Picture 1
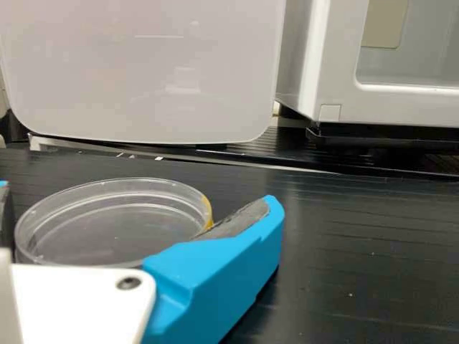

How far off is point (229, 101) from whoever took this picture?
325 mm
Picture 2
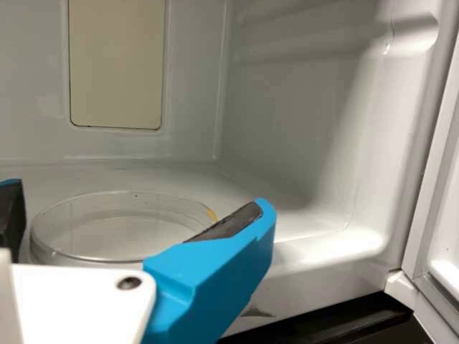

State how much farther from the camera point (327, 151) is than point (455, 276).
90 mm
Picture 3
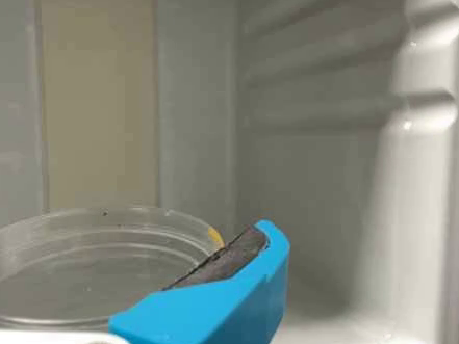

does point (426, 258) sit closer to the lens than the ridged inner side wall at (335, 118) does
yep
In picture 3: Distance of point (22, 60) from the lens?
390 mm
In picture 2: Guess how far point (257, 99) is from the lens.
350 mm
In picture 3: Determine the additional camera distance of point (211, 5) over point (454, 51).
216 mm
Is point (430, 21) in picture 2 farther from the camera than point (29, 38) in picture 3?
nope
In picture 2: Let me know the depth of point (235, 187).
325 mm
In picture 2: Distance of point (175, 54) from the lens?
376 mm
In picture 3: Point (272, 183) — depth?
408 mm
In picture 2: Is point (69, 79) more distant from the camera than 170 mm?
yep
